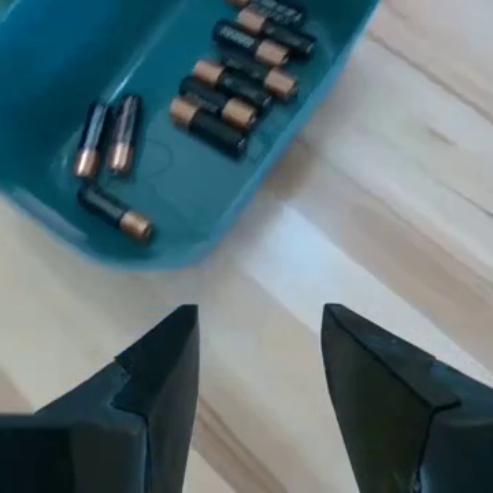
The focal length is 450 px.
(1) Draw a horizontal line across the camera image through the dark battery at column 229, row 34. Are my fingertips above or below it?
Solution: Below.
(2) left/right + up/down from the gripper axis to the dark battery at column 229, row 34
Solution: Left by 0.3 centimeters; up by 8.4 centimeters.
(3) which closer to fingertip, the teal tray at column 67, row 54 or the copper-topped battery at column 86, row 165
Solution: The copper-topped battery.
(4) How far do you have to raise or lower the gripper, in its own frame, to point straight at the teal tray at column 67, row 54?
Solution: Up by 7.3 centimeters.
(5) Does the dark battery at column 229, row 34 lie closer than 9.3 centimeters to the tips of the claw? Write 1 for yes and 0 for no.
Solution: 0
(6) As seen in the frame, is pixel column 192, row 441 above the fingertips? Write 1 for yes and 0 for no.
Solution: 0.
